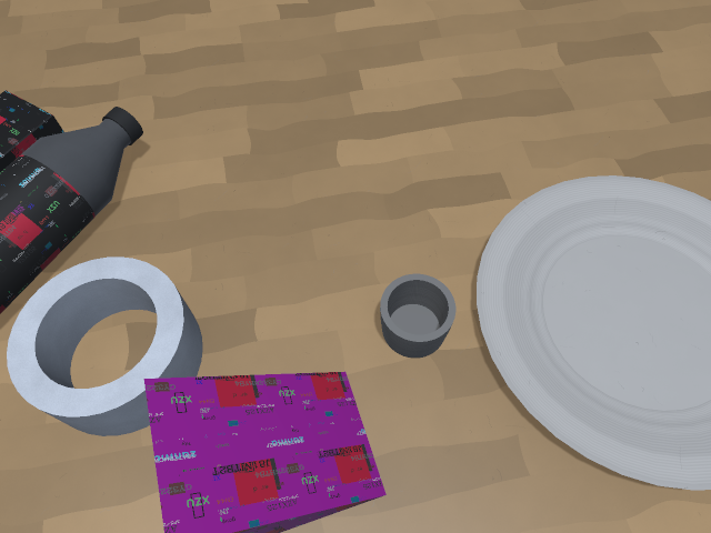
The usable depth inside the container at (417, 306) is 1.3 in.
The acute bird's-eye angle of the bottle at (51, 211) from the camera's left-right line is 61 deg.
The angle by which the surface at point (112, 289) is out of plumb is 0 deg.
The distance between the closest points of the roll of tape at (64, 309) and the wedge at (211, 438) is 0.6 in.
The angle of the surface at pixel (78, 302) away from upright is 0 deg.
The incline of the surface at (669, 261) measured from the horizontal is 0 deg.
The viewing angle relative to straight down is 30 deg.
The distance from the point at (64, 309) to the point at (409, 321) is 9.3 in.
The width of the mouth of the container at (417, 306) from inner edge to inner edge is 1.6 in.
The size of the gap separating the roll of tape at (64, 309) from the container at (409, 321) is 5.0 in.
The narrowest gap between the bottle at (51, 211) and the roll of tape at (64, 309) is 1.3 in.
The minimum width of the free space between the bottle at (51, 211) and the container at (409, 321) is 9.1 in.
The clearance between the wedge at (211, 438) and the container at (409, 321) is 1.4 in.
